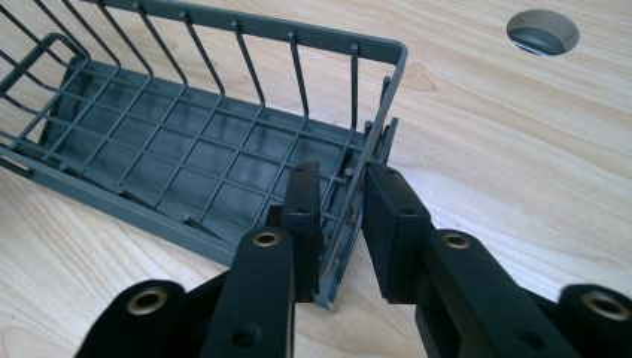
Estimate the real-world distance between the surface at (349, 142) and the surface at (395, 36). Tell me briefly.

About 11.3 centimeters, straight-line.

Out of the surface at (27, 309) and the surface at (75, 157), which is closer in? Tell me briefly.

That would be the surface at (27, 309).

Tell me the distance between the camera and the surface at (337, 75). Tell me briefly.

Its depth is about 24.9 centimeters.

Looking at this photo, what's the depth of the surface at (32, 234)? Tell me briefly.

Its depth is about 21.9 centimeters.

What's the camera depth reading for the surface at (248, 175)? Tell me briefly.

Depth: 21.3 centimeters.

